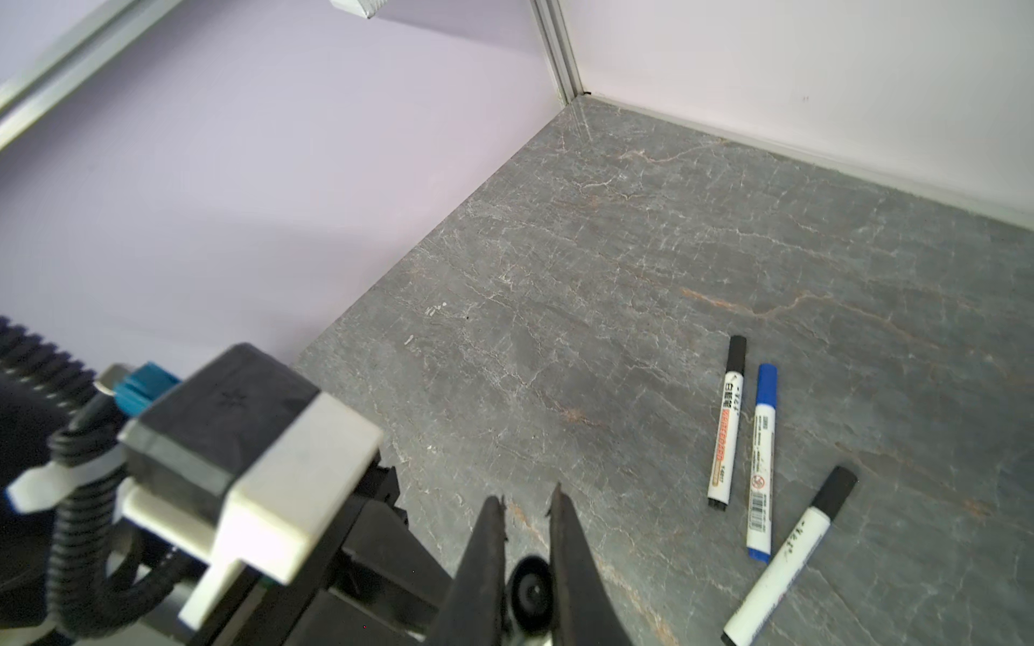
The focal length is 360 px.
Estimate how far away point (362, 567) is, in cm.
13.4
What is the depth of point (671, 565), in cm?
27.5
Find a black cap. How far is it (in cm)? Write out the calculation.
Location: (838, 485)
Edges: (822, 511), (848, 469)
Apparent span = sqrt((848 - 822)^2 + (511 - 469)^2) = 49 px
Actual span ≈ 3.4 cm
Distance from the camera = focal length * actual span / apparent span = 360 * 3.4 / 49 = 25.0 cm
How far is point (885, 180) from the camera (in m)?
0.352
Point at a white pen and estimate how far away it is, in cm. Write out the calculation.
Location: (719, 485)
Edges: (717, 508), (738, 335)
Apparent span = sqrt((738 - 717)^2 + (508 - 335)^2) = 174 px
Actual span ≈ 13.7 cm
Distance from the camera = focal length * actual span / apparent span = 360 * 13.7 / 174 = 28.3 cm
